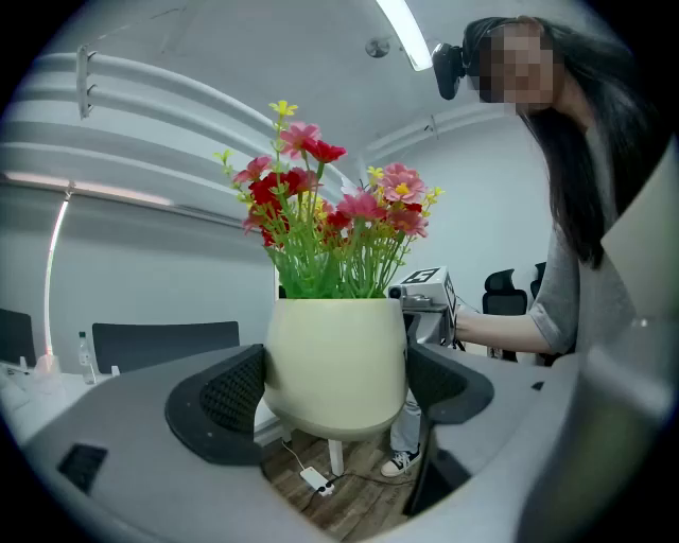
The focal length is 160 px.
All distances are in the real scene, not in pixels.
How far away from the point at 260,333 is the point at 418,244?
1.750 metres

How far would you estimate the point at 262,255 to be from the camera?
129.6cm

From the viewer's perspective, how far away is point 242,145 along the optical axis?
29.20 inches

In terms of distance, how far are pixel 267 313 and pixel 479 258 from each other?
6.348ft

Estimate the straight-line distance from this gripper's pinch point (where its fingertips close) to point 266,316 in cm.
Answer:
133.5

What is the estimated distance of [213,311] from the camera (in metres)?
0.923

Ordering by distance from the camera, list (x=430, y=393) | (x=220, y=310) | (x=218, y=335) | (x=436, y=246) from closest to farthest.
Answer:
(x=430, y=393), (x=218, y=335), (x=220, y=310), (x=436, y=246)

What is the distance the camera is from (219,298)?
38.11 inches

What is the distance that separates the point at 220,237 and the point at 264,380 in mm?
1318

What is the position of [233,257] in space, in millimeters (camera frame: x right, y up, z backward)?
(-818, 98, -1095)

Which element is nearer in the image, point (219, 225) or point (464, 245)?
point (219, 225)

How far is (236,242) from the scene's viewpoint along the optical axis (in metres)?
1.119

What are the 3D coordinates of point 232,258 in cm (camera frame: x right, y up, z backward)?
(-82.2, 9.0, -108.8)

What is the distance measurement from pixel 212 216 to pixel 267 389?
134.8 cm

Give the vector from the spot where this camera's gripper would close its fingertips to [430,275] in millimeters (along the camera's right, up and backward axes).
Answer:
(128, 45, -114)

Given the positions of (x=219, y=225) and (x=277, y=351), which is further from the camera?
(x=219, y=225)

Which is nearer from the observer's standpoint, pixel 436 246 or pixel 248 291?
pixel 248 291

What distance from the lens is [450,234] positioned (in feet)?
4.600

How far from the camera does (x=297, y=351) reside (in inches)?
2.41

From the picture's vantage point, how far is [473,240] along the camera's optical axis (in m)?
1.240

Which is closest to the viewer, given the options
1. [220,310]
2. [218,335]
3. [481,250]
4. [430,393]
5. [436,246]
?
[430,393]

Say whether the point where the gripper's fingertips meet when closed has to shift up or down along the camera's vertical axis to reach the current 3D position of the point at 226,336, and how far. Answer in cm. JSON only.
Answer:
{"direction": "down", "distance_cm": 32.4}

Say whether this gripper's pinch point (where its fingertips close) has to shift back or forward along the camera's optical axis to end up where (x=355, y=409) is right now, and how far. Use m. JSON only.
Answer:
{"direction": "back", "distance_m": 0.055}

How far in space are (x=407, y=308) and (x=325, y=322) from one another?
0.183 meters

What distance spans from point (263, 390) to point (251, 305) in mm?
1290

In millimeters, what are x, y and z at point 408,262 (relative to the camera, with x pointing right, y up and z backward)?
(752, 83, -1683)

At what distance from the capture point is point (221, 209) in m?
0.980
